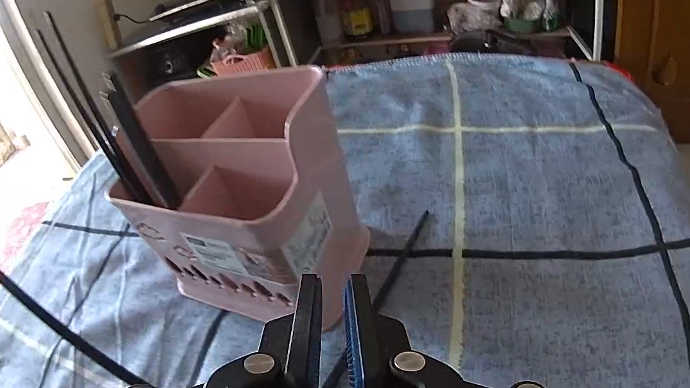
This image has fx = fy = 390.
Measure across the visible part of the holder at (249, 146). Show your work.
Physical size ≈ 17.0 cm
Edge pixels: (221, 78), (251, 317)
Size in pixels = √((251 - 221)² + (317 - 78)²) = 241 px
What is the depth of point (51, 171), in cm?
226.2
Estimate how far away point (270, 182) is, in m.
0.224
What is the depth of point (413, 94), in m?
0.432
